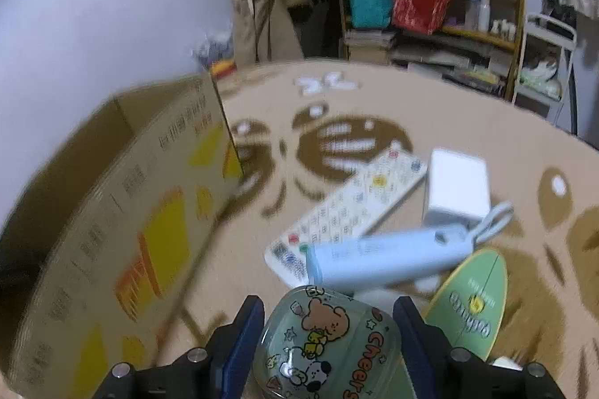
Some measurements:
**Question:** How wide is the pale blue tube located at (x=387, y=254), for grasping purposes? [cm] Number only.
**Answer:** 3.1

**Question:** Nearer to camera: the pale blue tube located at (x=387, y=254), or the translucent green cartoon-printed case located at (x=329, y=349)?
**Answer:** translucent green cartoon-printed case

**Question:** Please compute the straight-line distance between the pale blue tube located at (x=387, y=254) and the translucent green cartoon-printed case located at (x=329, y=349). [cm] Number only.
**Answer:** 7.2

